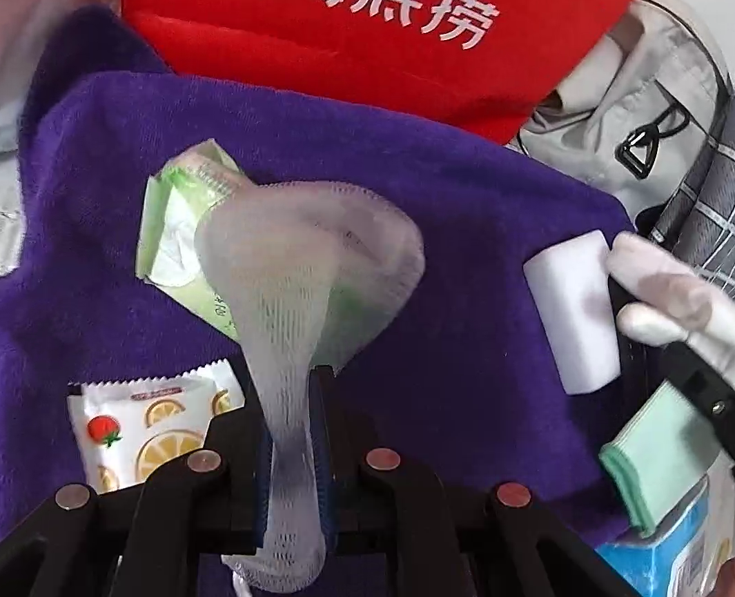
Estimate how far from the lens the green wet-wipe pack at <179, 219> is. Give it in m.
Roughly 0.132 metres from the viewpoint.

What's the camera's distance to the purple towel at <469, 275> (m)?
0.216 metres, roughly.

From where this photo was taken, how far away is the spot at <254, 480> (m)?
Roughly 0.074 metres.

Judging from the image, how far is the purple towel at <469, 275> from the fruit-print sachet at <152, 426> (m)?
Close to 0.164 metres.

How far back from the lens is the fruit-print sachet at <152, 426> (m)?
0.124 metres or so.

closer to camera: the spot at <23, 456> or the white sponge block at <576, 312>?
Pretty sure it's the spot at <23, 456>.

